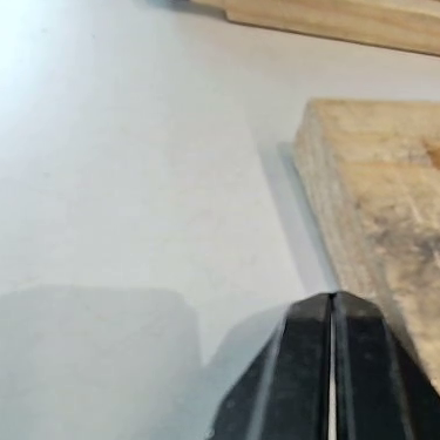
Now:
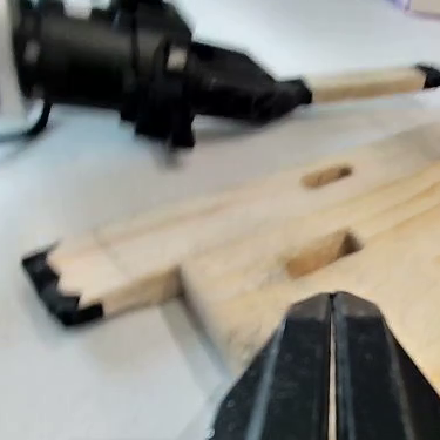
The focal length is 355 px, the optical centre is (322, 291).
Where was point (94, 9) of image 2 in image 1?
out of view
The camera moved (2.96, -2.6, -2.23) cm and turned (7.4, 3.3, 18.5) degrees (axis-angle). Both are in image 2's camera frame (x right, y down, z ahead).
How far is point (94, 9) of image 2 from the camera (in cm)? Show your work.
Same point in image 1: out of view, so can't triangulate
Depth by eye ≈ 18.2 cm
